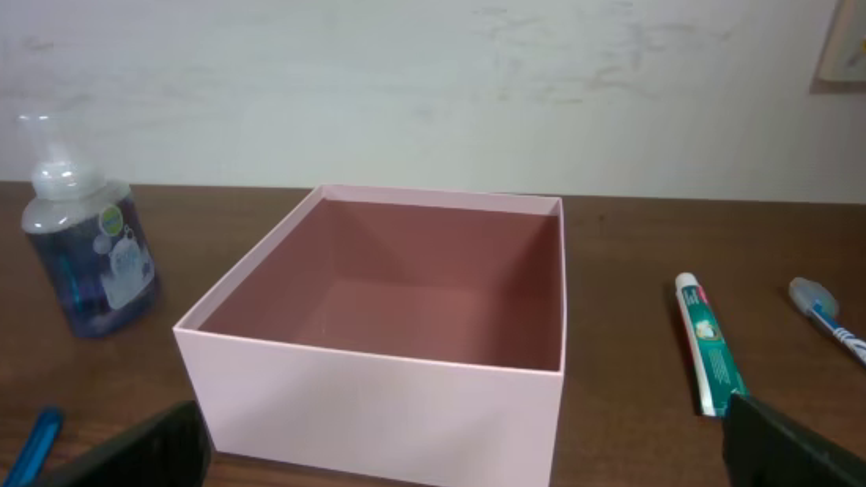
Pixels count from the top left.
How far is it, along the gripper's heading, from the fingertips to the bottle at pixel (81, 218)? -> 0.260 m
Distance from the end of the fingers to the soap box at pixel (359, 330), please. -> 0.313 m
My fingers vs the bottle at pixel (81, 218): how far apart, left to right? -> left by 0.265 m
